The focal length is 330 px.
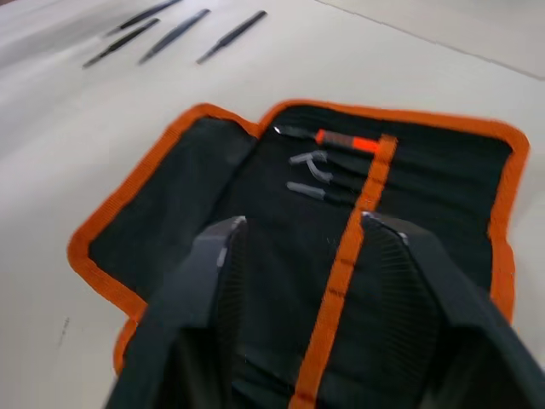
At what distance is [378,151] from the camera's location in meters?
0.203

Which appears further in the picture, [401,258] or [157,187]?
[157,187]

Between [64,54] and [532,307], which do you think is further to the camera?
[64,54]

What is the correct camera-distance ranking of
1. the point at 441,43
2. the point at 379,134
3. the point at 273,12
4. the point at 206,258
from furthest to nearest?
the point at 273,12, the point at 441,43, the point at 379,134, the point at 206,258

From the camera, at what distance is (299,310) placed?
15.4 centimetres

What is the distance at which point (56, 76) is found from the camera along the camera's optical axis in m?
0.361

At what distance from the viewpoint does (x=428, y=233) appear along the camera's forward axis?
76 millimetres

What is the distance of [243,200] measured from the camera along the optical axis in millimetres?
205

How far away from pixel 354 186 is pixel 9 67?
44.2cm

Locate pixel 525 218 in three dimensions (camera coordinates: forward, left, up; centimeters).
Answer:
(15.9, -12.3, -0.8)

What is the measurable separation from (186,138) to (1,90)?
0.270 m

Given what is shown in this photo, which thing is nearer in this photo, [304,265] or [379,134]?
[304,265]

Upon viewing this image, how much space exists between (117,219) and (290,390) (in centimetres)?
15.0

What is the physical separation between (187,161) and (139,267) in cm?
8.1

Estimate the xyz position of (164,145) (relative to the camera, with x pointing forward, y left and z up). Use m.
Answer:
(0.251, 0.082, 0.043)

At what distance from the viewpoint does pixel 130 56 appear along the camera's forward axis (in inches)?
14.08

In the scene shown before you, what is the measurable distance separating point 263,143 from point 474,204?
134 mm

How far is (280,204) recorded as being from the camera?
7.66 inches

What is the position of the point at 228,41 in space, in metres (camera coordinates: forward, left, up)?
(0.339, 0.045, 0.165)

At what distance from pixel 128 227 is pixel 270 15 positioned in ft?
0.918

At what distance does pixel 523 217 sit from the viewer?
15.9 centimetres

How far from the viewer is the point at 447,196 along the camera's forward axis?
0.580ft

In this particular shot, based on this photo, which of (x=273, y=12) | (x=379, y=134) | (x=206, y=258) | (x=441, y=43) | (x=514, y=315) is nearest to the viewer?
(x=206, y=258)
